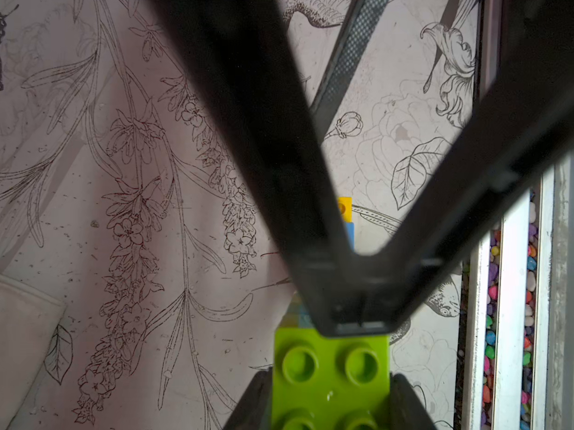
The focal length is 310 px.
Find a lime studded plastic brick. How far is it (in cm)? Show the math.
Position in the image: (329, 374)
Edge pixels: (273, 388), (388, 394)
Span in pixels = sqrt((388 - 273)^2 + (394 - 388)^2) = 115 px
Real span ≈ 2.9 cm
Depth = focal length * real span / span in pixels = 310 * 2.9 / 115 = 7.8 cm
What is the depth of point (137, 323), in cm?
23.4
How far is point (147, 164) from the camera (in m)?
0.24
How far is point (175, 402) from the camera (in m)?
0.23
